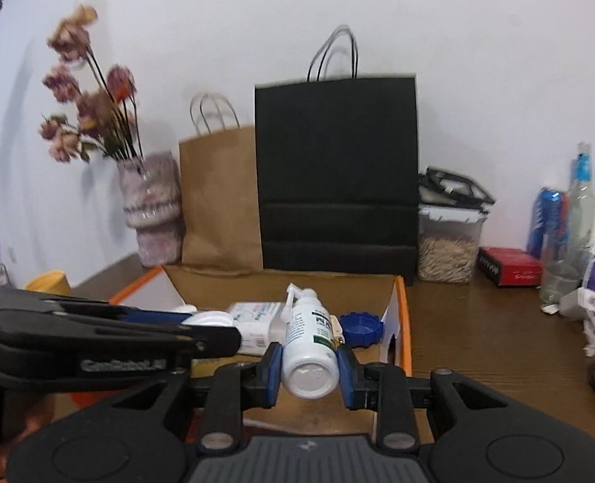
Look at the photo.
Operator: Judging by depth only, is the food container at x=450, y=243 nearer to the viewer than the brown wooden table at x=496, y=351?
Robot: No.
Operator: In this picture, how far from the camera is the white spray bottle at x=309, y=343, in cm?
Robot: 12.5 cm.
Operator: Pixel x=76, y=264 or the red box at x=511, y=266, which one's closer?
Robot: The red box at x=511, y=266.
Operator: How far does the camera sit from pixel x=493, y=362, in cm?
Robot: 27.2 cm.
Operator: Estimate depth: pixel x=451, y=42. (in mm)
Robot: 422 mm.
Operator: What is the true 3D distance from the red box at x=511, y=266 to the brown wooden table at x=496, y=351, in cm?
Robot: 19.5 cm.
